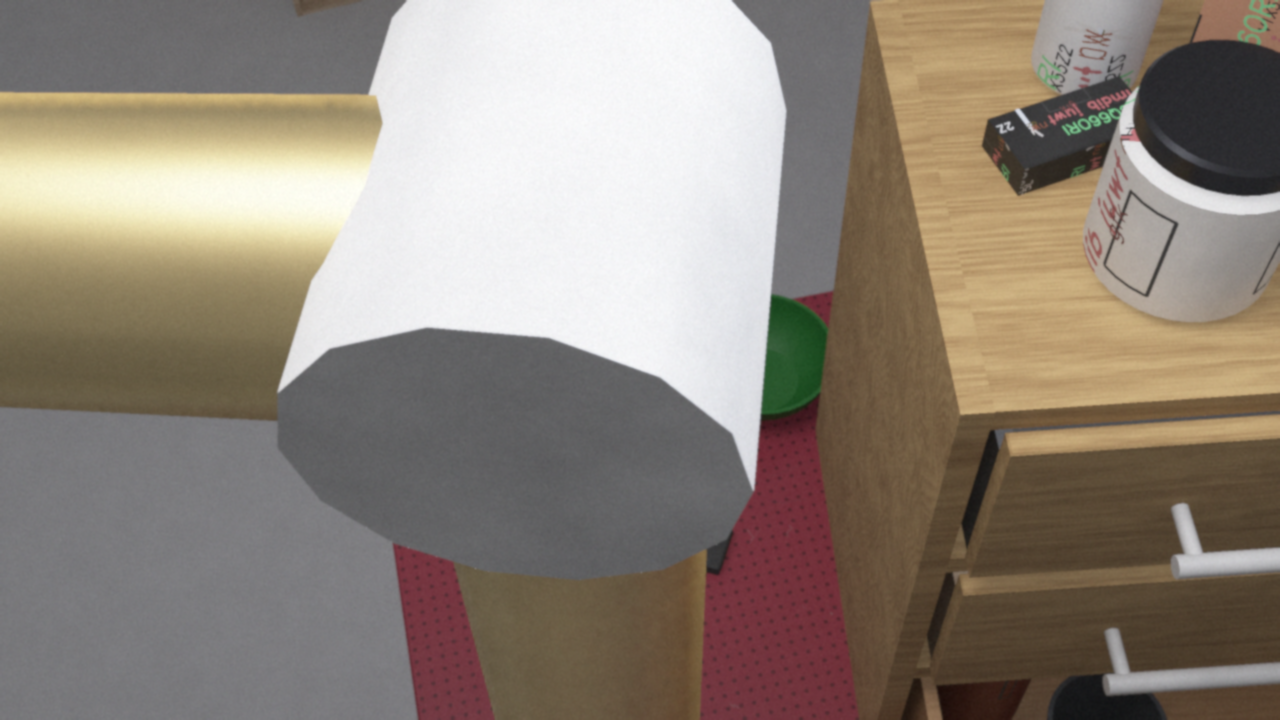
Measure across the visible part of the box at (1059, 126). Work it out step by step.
Physical span ≈ 3.9 cm
Endpoints: (1050, 98), (1075, 175)
Apparent span = √((1075 − 1050)² + (175 − 98)²) = 81 px
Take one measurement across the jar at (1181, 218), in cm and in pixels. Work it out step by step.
Physical span ≈ 11.8 cm
Endpoints: (1181, 45), (1181, 320)
Apparent span = 320 − 45 = 275 px
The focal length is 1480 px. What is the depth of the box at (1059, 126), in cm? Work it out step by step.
Distance from the camera = focal length × physical span / apparent span = 1480 × 3.9 / 81 = 71.3 cm
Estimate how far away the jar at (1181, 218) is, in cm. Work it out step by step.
Distance from the camera = focal length × physical span / apparent span = 1480 × 11.8 / 275 = 63.5 cm
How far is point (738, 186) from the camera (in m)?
0.32
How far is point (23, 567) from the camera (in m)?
1.83
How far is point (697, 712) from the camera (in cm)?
53.7
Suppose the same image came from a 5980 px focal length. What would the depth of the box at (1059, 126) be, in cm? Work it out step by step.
Distance from the camera = focal length × physical span / apparent span = 5980 × 3.9 / 81 = 287.9 cm
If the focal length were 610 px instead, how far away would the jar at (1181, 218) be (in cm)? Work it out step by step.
Distance from the camera = focal length × physical span / apparent span = 610 × 11.8 / 275 = 26.2 cm
